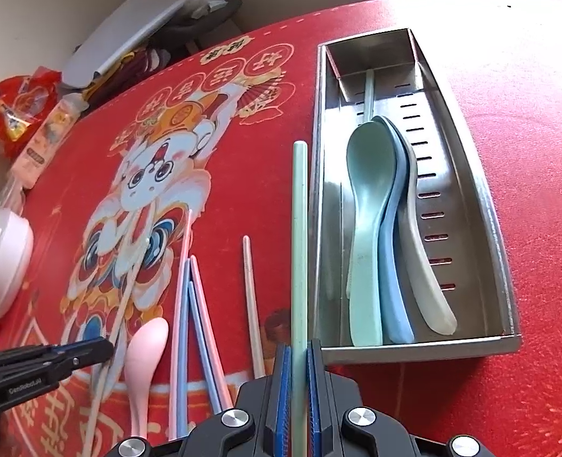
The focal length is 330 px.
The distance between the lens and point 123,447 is 0.058 metres.
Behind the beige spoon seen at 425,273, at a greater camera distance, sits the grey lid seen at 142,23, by 0.683 metres.
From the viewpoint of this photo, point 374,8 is 0.381 metres away.
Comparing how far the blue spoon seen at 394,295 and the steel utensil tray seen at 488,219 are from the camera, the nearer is the steel utensil tray.
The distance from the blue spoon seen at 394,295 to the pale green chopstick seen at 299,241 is 0.056 metres.
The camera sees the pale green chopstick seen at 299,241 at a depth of 0.143 metres.
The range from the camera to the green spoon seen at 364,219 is 0.183 metres.
